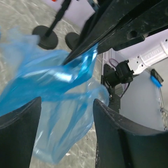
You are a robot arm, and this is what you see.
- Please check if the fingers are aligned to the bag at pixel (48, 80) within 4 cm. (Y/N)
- Y
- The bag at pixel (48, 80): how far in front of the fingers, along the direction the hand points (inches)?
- It's 0.7 in.
